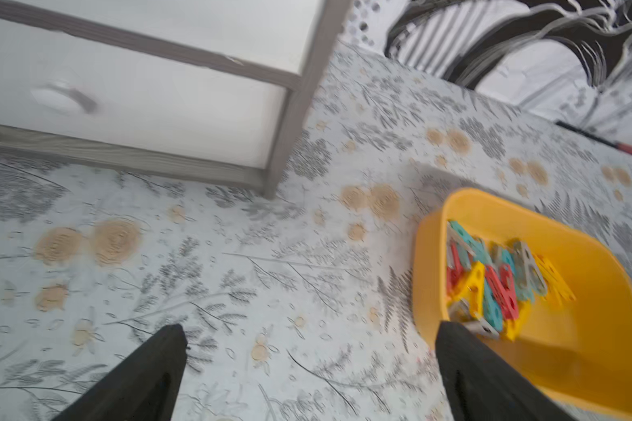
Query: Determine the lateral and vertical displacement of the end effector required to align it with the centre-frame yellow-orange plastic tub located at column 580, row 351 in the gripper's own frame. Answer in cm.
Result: 32.7 right and 22.8 down
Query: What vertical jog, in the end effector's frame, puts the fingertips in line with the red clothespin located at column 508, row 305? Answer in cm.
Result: 16.2 down
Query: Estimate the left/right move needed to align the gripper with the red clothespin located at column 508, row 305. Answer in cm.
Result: 22.3 right
